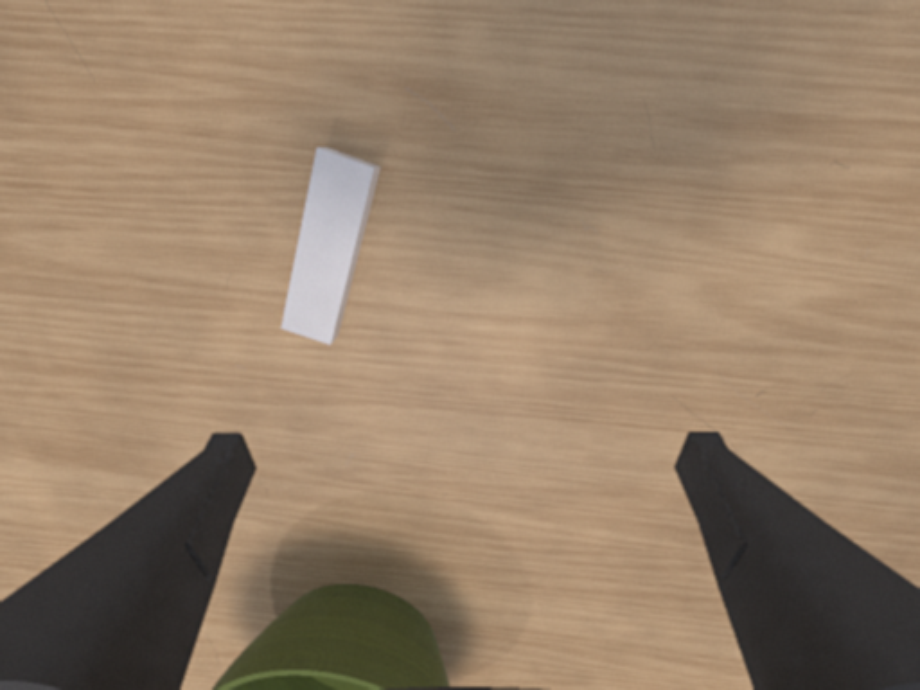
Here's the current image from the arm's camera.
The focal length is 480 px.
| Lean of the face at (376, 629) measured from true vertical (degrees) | 18° |
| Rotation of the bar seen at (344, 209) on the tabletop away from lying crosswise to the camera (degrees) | 71° |
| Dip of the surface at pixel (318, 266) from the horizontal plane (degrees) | 0° |
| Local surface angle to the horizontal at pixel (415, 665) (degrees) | 74° |
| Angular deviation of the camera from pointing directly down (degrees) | 23° |
